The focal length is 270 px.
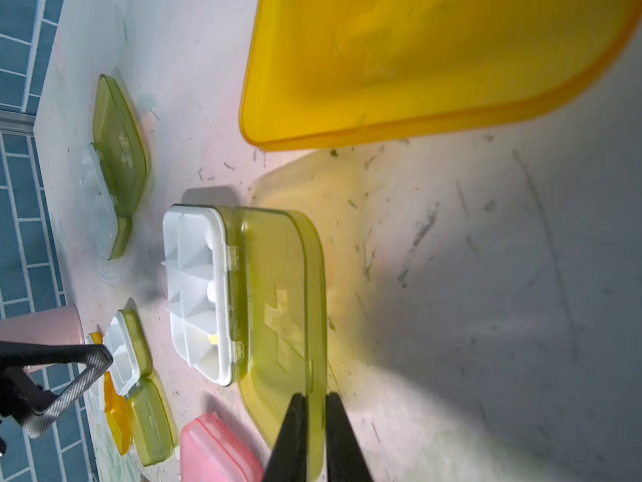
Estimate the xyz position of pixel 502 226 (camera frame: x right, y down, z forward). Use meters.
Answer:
(0.050, -0.004, 0.078)

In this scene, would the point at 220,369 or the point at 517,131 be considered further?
the point at 220,369

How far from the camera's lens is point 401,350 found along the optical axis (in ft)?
0.326

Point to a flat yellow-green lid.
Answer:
(275, 299)

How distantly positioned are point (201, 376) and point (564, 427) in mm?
202

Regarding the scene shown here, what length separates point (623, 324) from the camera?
0.216 ft

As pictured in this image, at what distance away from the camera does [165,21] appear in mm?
172

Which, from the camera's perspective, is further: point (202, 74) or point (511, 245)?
point (202, 74)

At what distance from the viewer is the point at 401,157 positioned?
92 millimetres

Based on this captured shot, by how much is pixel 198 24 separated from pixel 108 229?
0.642 ft

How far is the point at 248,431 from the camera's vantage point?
0.534 feet

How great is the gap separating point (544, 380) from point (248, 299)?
0.357 ft

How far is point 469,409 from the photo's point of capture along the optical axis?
8.7cm

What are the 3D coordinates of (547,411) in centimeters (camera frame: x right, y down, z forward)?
(6.2, 4.4, 7.6)

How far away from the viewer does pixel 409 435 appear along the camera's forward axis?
0.101 meters

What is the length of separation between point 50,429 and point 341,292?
79.1 centimetres

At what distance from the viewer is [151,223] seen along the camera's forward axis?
0.727 ft

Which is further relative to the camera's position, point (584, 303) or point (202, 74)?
point (202, 74)
